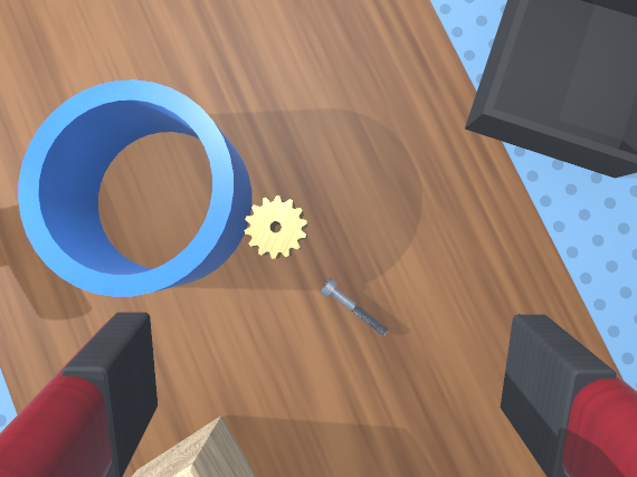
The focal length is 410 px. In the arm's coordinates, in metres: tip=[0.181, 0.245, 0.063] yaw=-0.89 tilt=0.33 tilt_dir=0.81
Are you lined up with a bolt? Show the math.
Bolt: at (352, 306)
Going straight down, the gripper lands at: (324, 303)
Offset right in the image: about 0.014 m
Offset up in the image: about -0.001 m
Image right, in the arm's axes = (cos(yaw), sin(yaw)) = (cos(-0.89), sin(-0.89)) = (0.629, -0.777)
Image up, in the arm's axes = (-sin(yaw), cos(yaw)) = (0.777, 0.629)
Move = offset right * image right + offset up * image up = 0.014 * (0.629, -0.777) + (-0.001) * (0.777, 0.629) = (0.008, -0.012) m
New position = tip + move = (0.181, 0.245) + (0.008, -0.012) = (0.189, 0.233) m
Distance to move = sqrt(0.008^2 + (-0.012)^2) = 0.014 m
Lined up (within 0.02 m)? 0.014 < 0.02, so yes
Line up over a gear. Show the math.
Gear: at (265, 227)
Going straight down, the gripper lands at: (324, 303)
Offset right in the image: about -0.029 m
Offset up in the image: about 0.039 m
Image right, in the arm's axes = (cos(yaw), sin(yaw)) = (cos(-0.89), sin(-0.89)) = (0.629, -0.777)
Image up, in the arm's axes = (-sin(yaw), cos(yaw)) = (0.777, 0.629)
Move = offset right * image right + offset up * image up = -0.029 * (0.629, -0.777) + 0.039 * (0.777, 0.629) = (0.012, 0.047) m
New position = tip + move = (0.181, 0.245) + (0.012, 0.047) = (0.193, 0.292) m
Distance to move = sqrt(0.012^2 + 0.047^2) = 0.049 m
Lined up already (within 0.02 m)? 0.049 >= 0.02, so no
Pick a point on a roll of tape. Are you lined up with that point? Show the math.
Roll of tape: at (82, 167)
Going straight down, the gripper lands at: (324, 303)
Offset right in the image: about -0.122 m
Offset up in the image: about 0.069 m
Image right, in the arm's axes = (cos(yaw), sin(yaw)) = (cos(-0.89), sin(-0.89)) = (0.629, -0.777)
Image up, in the arm's axes = (-sin(yaw), cos(yaw)) = (0.777, 0.629)
Move = offset right * image right + offset up * image up = -0.122 * (0.629, -0.777) + 0.069 * (0.777, 0.629) = (-0.023, 0.138) m
New position = tip + move = (0.181, 0.245) + (-0.023, 0.138) = (0.158, 0.383) m
Distance to move = sqrt((-0.023)^2 + 0.138^2) = 0.140 m
Lined up (within 0.02 m)? 0.140 >= 0.02, so no
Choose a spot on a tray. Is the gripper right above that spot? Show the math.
Tray: at (577, 66)
Going straight down, the gripper lands at: (324, 303)
Offset right in the image: about 0.134 m
Offset up in the image: about 0.126 m
Image right, in the arm's axes = (cos(yaw), sin(yaw)) = (cos(-0.89), sin(-0.89)) = (0.629, -0.777)
Image up, in the arm's axes = (-sin(yaw), cos(yaw)) = (0.777, 0.629)
Move = offset right * image right + offset up * image up = 0.134 * (0.629, -0.777) + 0.126 * (0.777, 0.629) = (0.182, -0.025) m
New position = tip + move = (0.181, 0.245) + (0.182, -0.025) = (0.363, 0.220) m
Distance to move = sqrt(0.182^2 + (-0.025)^2) = 0.184 m
Lined up (within 0.02 m)? 0.184 >= 0.02, so no
